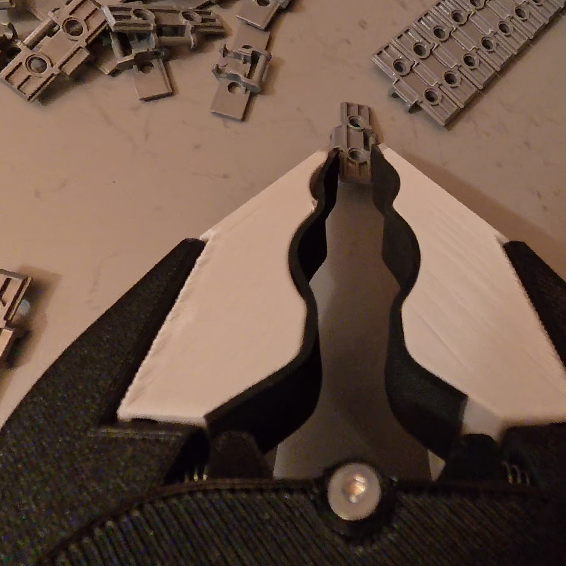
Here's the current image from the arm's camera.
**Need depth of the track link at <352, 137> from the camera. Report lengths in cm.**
14.9 centimeters

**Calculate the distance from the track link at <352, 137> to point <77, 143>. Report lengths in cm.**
8.9 centimeters

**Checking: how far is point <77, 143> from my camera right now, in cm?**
15.7 centimeters

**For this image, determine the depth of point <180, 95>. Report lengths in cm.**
16.0 centimeters

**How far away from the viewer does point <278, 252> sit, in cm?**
9.4 centimeters

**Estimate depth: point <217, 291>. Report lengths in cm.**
8.8 centimeters

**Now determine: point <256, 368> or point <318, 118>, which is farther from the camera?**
Point <318, 118>

